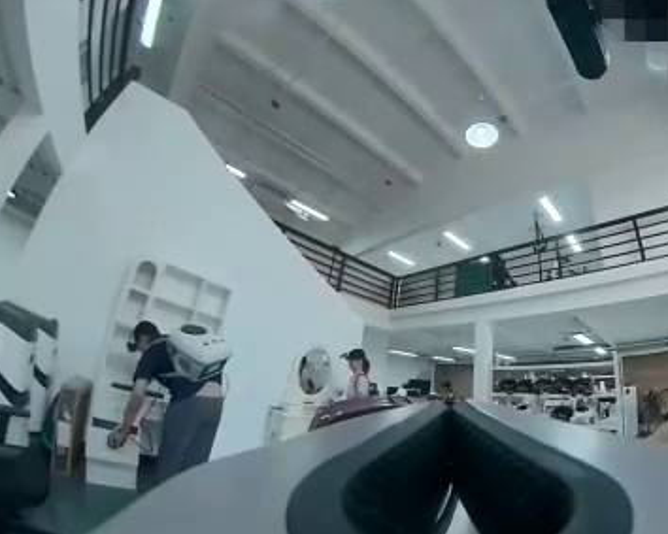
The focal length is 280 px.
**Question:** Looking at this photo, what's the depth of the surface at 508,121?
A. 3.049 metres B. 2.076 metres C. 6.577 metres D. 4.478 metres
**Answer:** D

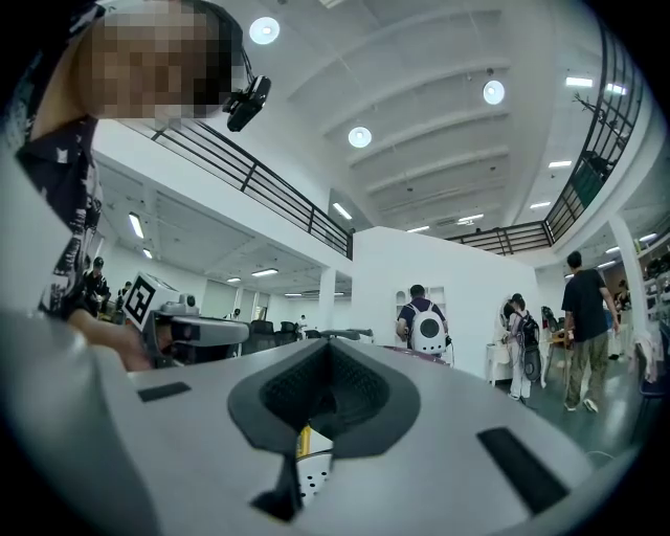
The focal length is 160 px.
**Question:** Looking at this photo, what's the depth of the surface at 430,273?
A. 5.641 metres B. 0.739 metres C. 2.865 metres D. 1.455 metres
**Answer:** C

